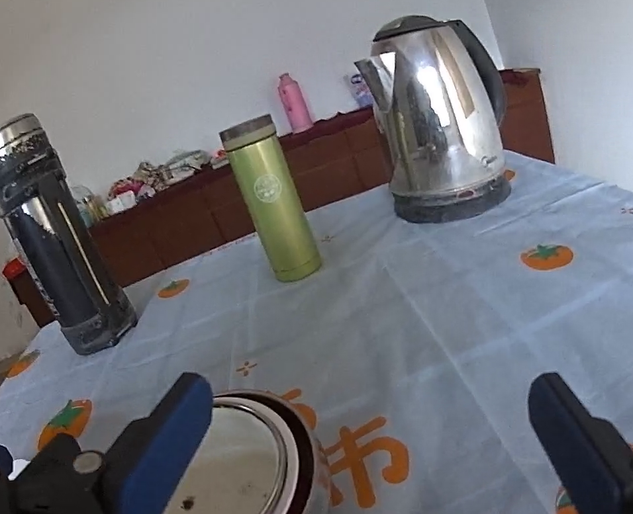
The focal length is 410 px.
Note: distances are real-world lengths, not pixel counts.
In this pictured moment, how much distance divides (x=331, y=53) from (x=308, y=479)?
2.486 metres

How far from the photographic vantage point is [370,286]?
39.5cm

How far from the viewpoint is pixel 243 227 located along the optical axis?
88.19 inches

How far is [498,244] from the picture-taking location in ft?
1.237

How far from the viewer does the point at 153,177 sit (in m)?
2.343

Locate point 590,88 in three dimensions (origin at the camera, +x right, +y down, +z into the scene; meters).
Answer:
(1.326, -0.858, 1.544)

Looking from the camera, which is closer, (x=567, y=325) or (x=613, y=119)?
(x=567, y=325)

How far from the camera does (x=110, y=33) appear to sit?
6.811 feet

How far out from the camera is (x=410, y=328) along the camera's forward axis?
1.023 ft

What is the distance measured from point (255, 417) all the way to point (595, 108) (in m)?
2.141

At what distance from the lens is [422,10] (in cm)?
216.4

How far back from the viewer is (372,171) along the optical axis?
2.158 metres

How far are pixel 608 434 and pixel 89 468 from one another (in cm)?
11.4

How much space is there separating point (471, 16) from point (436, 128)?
2.400 meters

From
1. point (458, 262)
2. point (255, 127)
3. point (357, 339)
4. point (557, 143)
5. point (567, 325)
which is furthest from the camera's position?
point (557, 143)

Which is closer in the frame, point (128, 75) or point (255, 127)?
point (255, 127)

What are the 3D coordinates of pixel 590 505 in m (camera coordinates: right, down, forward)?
(0.057, 0.054, 0.060)
